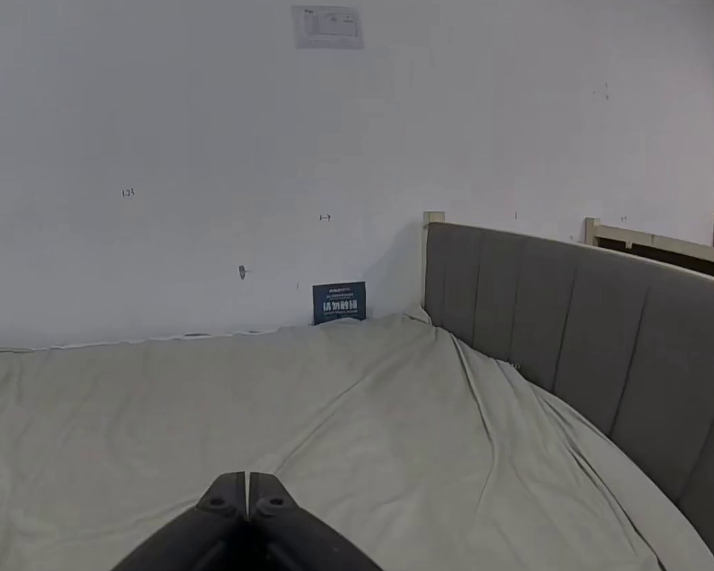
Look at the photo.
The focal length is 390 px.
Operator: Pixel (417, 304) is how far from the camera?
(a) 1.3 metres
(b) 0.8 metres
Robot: a
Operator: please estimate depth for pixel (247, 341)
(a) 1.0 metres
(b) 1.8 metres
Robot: a
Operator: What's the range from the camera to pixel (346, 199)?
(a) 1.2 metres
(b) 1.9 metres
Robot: a
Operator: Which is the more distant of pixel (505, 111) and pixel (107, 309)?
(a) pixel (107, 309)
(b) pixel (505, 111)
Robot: b
